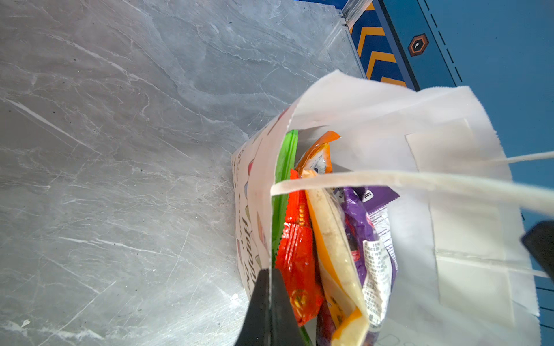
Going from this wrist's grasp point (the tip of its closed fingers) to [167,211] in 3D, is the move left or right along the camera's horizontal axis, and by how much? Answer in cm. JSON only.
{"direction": "left", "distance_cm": 16.2}

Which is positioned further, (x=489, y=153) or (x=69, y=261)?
(x=69, y=261)

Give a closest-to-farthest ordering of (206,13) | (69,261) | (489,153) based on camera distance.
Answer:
1. (489,153)
2. (69,261)
3. (206,13)

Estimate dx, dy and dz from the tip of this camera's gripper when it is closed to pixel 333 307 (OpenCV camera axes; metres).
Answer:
(0.045, 0.039, 0.041)

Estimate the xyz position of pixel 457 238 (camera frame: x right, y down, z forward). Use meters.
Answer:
(0.158, 0.055, 0.164)

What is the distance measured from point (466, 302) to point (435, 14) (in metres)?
0.566

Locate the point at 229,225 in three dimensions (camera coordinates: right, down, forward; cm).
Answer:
(-7.0, 9.1, 33.5)

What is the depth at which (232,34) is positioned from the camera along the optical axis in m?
0.427

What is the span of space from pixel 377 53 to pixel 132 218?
720 mm

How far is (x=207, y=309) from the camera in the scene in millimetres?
297

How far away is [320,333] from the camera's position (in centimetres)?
13.8

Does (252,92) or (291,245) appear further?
(252,92)

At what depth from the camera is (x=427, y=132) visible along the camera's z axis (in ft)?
0.501

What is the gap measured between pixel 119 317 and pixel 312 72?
56.2 cm

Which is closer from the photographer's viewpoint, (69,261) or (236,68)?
(69,261)

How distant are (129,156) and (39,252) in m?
0.152

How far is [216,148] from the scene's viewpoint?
35.7 cm

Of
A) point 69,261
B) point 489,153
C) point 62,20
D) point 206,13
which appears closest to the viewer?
point 489,153

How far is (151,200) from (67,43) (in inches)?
10.86

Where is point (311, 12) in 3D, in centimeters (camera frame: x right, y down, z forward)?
(11.4, -40.4, 53.4)

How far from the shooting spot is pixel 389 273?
148 millimetres

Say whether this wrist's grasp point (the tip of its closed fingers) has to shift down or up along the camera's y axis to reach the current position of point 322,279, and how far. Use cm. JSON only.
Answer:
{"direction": "down", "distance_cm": 2.2}

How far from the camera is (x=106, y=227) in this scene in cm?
27.7

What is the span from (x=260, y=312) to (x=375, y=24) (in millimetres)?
740

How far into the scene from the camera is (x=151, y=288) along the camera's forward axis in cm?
27.9

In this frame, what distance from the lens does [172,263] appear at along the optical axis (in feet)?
0.968

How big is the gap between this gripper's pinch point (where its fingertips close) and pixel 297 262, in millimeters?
46
